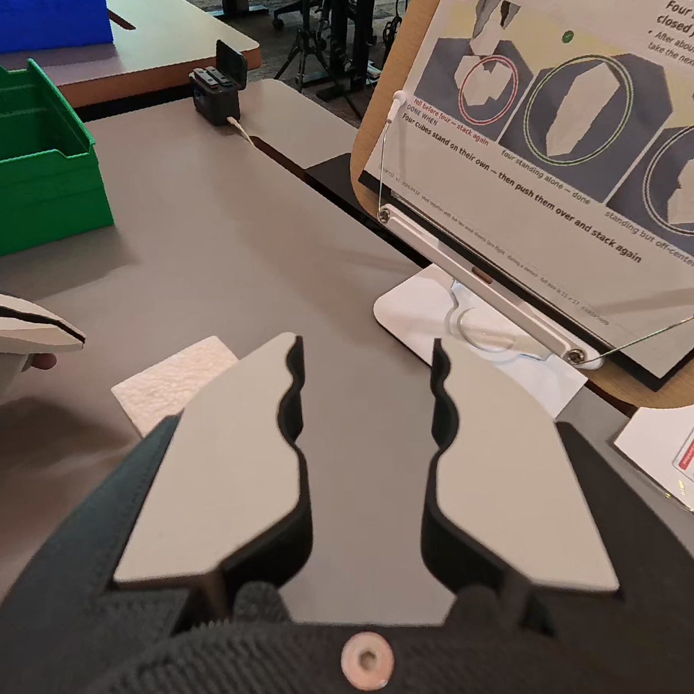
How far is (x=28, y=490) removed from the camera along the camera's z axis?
34.2 centimetres

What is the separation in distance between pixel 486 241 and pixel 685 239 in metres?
0.12

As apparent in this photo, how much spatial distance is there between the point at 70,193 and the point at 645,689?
22.89 inches

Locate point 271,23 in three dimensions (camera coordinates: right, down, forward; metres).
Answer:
(-0.490, -2.170, 3.020)

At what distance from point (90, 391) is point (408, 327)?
12.40 inches

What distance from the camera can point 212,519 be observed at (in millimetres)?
71

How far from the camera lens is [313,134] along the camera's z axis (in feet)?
2.36

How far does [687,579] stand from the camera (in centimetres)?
6.0

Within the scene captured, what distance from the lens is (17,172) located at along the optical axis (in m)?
0.44

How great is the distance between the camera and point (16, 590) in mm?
62

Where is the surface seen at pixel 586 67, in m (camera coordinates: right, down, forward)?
(0.151, -0.174, 0.267)

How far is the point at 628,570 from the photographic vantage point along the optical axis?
0.201 ft

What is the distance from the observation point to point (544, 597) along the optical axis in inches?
2.33

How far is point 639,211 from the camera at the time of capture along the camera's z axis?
259 millimetres

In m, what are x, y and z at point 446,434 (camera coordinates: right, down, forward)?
(0.024, 0.021, 0.099)
